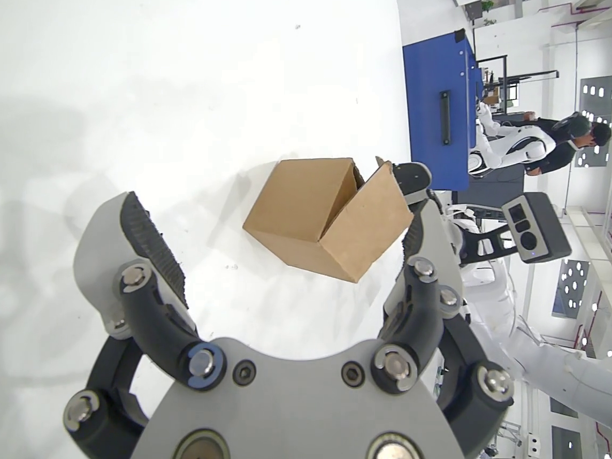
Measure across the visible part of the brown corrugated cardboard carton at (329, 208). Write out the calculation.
Physical span ~ 12.4 cm
Endpoints: (269, 176), (392, 242)
Span in the image = sqrt((392 - 269)**2 + (242 - 176)**2) = 140 px
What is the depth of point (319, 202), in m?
0.188
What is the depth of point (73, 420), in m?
0.054
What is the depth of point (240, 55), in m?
0.214
